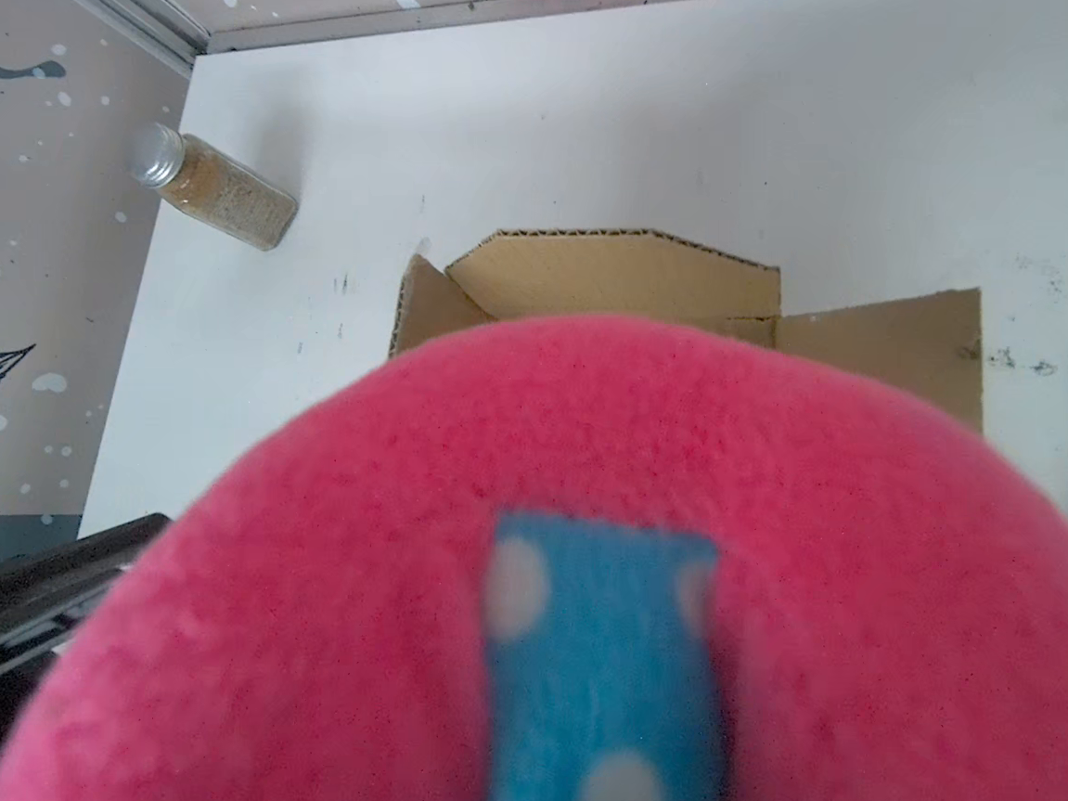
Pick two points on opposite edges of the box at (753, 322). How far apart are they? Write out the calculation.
Actual size ≈ 18.2 cm
Edges: (404, 277), (980, 352)
Size in the image = √((980 - 404)² + (352 - 277)²) = 581 px
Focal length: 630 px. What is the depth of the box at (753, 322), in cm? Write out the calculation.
Depth = focal length · actual size / size in the image = 630 · 18.2 / 581 = 19.7 cm
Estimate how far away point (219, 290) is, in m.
0.554
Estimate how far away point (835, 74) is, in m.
0.417
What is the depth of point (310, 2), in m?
0.589
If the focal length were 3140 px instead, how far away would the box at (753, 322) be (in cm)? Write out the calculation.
Depth = focal length · actual size / size in the image = 3140 · 18.2 / 581 = 98.4 cm
